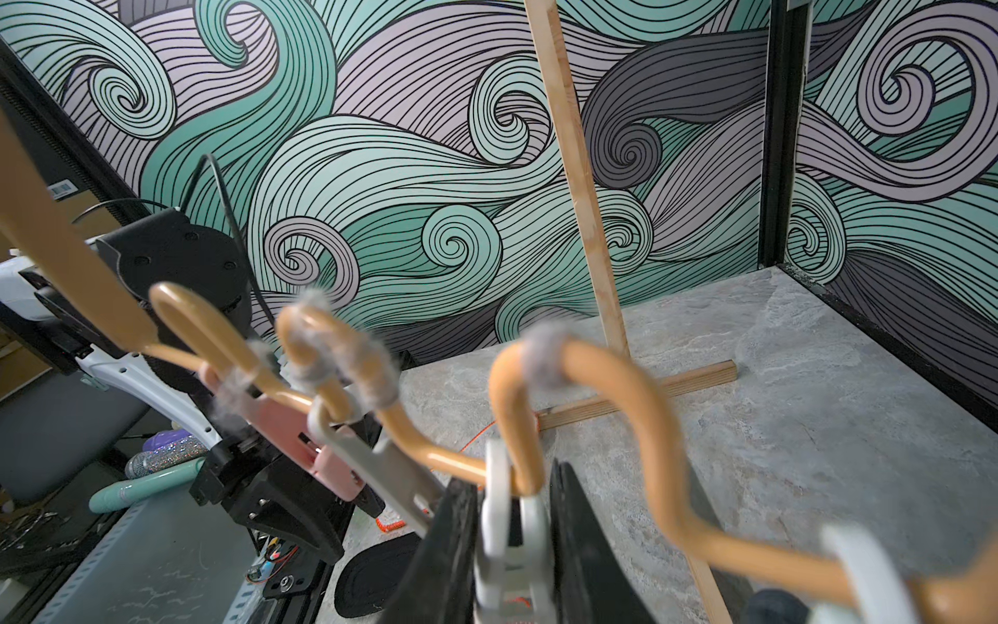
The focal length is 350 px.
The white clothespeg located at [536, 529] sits 2.2 centimetres from the gripper's fingertips.
